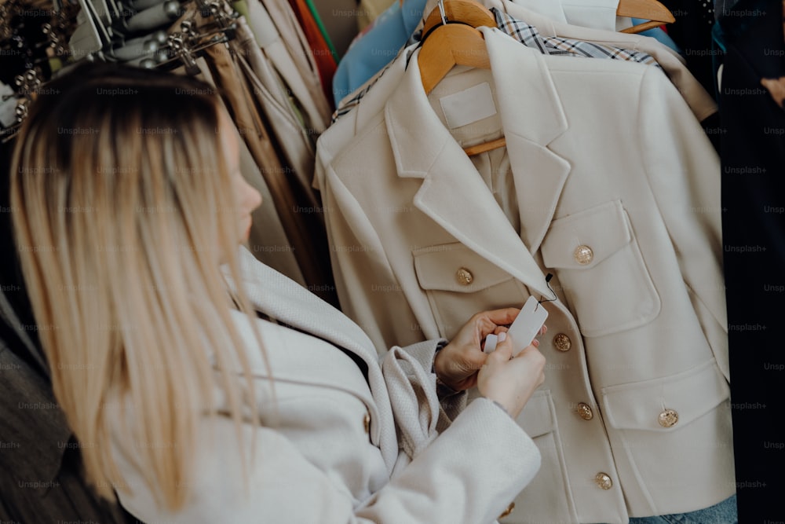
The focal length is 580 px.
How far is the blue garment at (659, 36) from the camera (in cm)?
103.2
